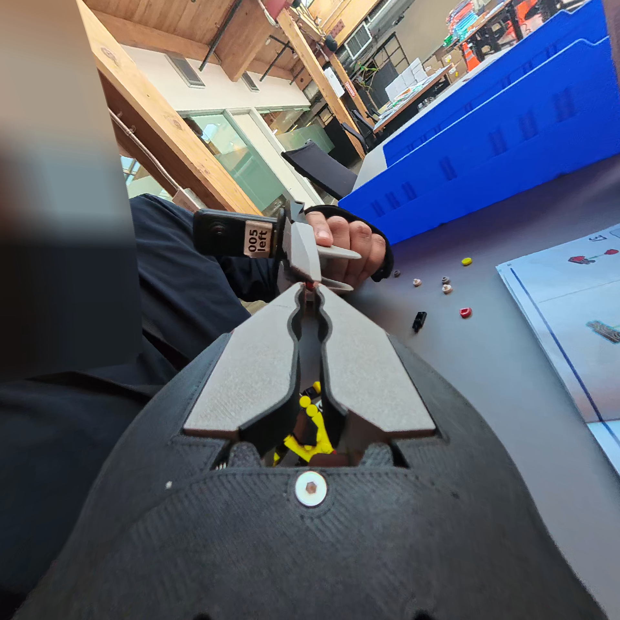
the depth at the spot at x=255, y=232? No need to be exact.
The depth is 0.28m.
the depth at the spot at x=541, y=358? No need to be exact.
The depth is 0.15m.
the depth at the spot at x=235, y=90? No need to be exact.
The depth is 4.61m.
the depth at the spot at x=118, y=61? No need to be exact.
The depth is 0.87m.
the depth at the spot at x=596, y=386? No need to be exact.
The depth is 0.12m.
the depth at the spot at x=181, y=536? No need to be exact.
The depth is 0.04m.
